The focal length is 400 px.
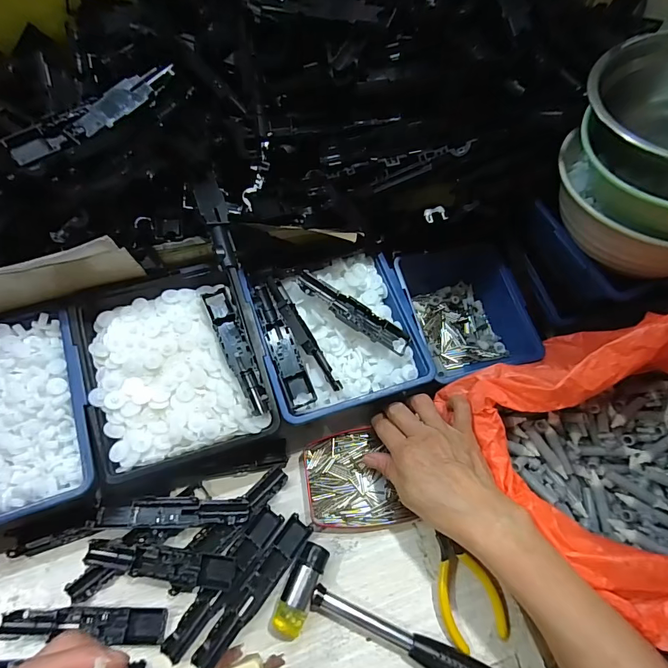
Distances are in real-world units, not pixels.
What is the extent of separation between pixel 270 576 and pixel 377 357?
0.670 ft

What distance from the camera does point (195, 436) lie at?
32.8 cm

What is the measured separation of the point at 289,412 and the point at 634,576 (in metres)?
0.273

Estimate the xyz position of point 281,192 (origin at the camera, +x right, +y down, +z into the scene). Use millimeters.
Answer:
(-45, -123, 347)

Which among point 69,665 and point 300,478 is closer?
point 69,665

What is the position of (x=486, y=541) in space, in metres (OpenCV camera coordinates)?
(0.106, 0.144, 0.278)

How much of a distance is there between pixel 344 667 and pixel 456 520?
0.140 meters

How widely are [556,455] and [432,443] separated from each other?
120 millimetres

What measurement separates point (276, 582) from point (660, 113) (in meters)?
0.468

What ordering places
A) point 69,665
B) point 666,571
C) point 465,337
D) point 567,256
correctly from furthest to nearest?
point 465,337
point 567,256
point 666,571
point 69,665

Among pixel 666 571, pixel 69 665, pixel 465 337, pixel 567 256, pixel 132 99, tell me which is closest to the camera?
pixel 69 665

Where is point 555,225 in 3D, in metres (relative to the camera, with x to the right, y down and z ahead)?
(0.203, -0.100, 0.367)

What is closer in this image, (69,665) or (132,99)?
(69,665)

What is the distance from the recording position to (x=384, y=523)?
345mm

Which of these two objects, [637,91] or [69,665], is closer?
[69,665]

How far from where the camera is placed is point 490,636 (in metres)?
0.315

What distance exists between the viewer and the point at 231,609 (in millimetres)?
308

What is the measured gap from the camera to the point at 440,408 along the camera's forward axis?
37.0 centimetres

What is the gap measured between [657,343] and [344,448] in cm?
26.2

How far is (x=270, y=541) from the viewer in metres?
0.333

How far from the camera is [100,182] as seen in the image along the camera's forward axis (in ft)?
0.998

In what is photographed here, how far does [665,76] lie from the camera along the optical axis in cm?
29.0

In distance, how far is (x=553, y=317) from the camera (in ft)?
1.381
